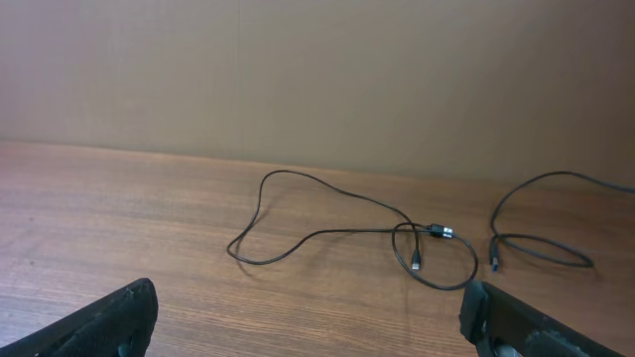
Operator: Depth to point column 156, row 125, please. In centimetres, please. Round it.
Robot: 67 cm.
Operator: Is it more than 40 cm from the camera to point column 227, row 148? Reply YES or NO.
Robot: YES
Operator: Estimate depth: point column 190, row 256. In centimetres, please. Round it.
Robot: Approximately 39 cm.
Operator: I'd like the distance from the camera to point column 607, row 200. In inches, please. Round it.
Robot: Looks like 22 in.
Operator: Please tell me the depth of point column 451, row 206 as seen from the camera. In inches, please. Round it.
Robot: Roughly 21 in from the viewpoint.
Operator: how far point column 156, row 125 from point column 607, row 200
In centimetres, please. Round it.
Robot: Looks like 87 cm.
